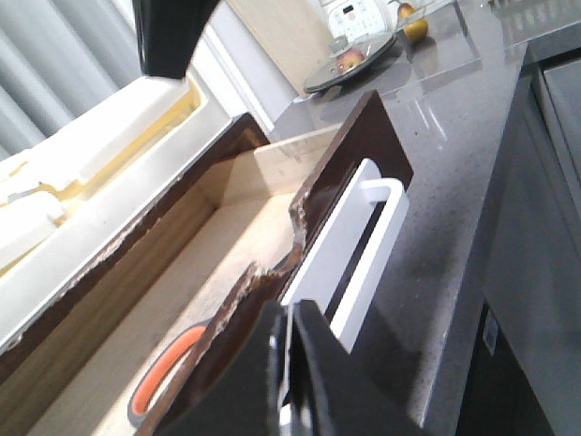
drawer in view: Yes
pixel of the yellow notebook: Not in view
closer: pixel 300,83 or the thin white handle: The thin white handle
